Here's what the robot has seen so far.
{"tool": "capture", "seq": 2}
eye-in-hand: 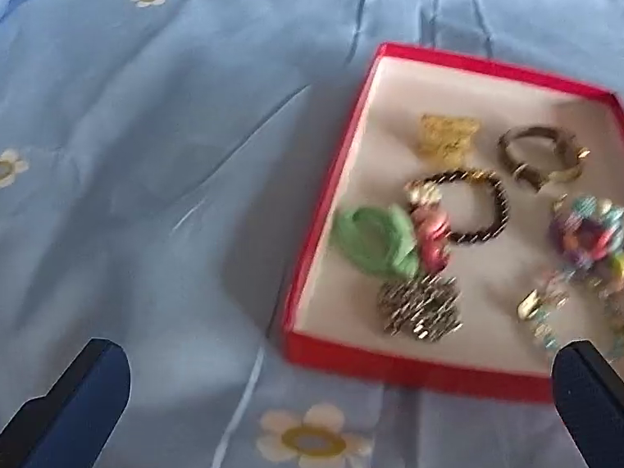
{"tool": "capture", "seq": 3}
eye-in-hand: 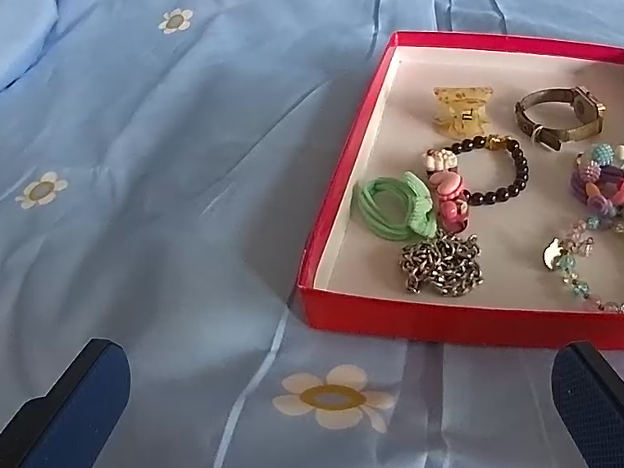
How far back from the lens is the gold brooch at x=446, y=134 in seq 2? 32.6 centimetres or so.
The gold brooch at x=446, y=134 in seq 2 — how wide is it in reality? It's about 3.9 centimetres across.
